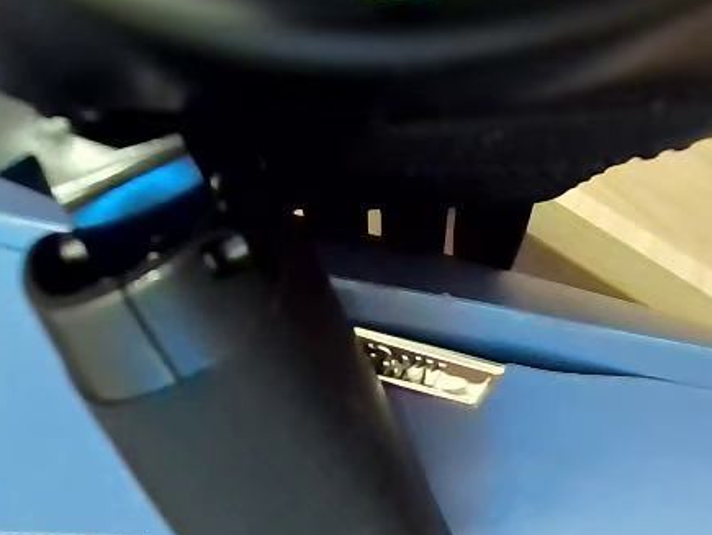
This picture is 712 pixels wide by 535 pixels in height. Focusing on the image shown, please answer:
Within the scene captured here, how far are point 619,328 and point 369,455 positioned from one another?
0.060 meters

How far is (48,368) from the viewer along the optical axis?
0.231ft

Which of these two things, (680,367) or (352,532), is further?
(680,367)

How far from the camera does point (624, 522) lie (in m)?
0.122

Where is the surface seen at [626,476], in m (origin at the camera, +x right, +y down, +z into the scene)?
(0.064, 0.050, 0.116)

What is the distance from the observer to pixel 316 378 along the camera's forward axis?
0.226ft

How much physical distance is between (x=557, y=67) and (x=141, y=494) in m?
0.083

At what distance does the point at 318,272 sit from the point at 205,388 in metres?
0.026

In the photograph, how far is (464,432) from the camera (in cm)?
10.5

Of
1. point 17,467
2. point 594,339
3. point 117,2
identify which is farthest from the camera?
point 594,339

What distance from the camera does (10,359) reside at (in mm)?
71

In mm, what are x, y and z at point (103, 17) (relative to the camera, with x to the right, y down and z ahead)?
(-26, -26, 52)

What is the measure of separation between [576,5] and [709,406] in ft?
0.322

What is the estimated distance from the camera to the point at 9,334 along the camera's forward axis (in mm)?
71

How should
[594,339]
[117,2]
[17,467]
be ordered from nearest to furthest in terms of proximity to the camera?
[117,2] → [17,467] → [594,339]

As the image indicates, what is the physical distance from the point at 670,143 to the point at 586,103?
1.1 centimetres

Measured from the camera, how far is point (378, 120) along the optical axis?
0.066m

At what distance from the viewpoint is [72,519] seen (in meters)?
0.076

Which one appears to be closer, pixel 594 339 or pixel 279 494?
pixel 279 494

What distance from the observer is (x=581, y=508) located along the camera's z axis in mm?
119

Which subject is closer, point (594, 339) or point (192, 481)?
point (192, 481)

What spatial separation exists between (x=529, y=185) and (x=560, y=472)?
2.83 inches

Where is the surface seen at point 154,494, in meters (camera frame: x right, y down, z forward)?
(-0.025, 0.029, 0.059)
